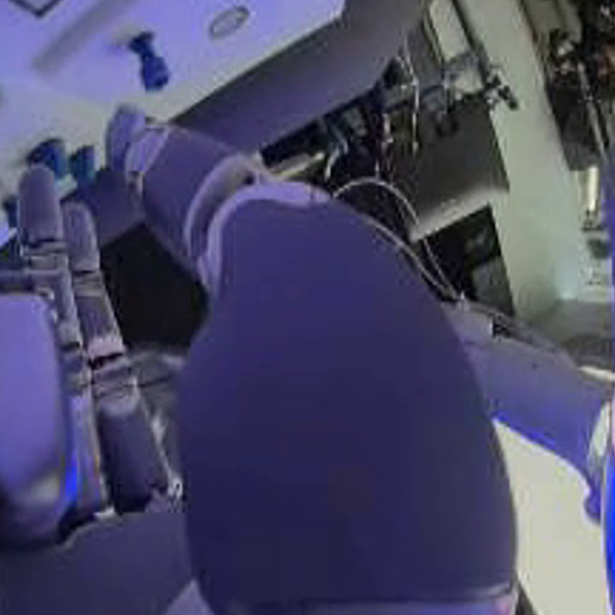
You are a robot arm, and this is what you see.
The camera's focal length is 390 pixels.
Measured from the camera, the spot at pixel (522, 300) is 2.9 metres away.
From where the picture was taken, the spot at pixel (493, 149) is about 1.5 metres away.
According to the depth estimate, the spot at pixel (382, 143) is 0.9 metres from the camera.
